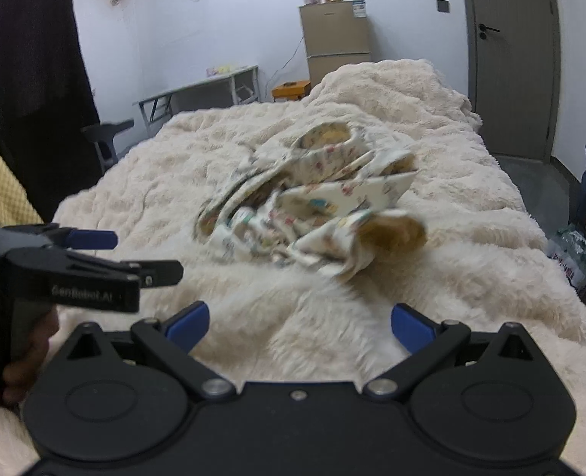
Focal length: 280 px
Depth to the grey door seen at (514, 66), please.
1.170 metres
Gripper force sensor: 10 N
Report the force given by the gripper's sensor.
10 N
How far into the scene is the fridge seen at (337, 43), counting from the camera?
1.289 metres
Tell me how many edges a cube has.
A cube has 12 edges.
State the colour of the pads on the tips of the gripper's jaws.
The pads on the tips of the gripper's jaws are blue.
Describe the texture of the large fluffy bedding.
Soft, tufted and bumpy
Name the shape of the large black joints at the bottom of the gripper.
Round, like discs
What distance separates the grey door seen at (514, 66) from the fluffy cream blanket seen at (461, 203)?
1.816 metres
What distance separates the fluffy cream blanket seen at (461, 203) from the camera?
0.371 metres
